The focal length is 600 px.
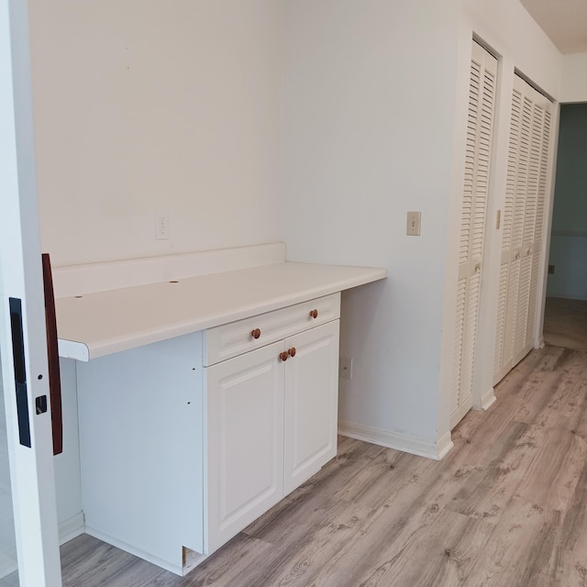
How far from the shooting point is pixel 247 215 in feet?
9.20

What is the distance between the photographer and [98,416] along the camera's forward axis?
2.01 metres

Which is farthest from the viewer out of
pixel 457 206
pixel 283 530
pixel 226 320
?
pixel 457 206

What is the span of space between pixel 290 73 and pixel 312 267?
968mm

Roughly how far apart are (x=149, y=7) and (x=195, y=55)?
0.28 meters

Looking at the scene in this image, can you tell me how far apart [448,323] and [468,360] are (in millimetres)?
560

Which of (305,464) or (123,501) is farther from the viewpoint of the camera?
(305,464)

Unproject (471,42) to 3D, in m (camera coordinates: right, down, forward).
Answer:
(0.79, -1.11, 2.64)

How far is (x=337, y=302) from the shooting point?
2.47 meters

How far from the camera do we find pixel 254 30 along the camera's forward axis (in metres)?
2.73

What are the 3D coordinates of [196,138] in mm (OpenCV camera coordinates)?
(-397, -638, 2449)

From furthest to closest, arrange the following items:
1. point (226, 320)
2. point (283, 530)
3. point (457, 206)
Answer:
point (457, 206)
point (283, 530)
point (226, 320)

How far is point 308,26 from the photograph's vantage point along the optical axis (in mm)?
2848

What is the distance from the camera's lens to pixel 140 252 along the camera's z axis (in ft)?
7.33

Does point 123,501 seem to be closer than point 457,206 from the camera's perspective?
Yes

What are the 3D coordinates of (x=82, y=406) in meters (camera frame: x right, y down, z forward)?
(-0.72, 0.39, 2.04)

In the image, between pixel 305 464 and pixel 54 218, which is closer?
pixel 54 218

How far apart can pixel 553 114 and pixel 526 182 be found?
90 cm

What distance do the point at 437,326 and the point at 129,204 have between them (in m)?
1.44

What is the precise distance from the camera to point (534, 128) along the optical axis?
13.0ft

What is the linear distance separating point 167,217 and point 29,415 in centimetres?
143

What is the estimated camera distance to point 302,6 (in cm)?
285

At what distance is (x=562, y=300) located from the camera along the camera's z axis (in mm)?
7098
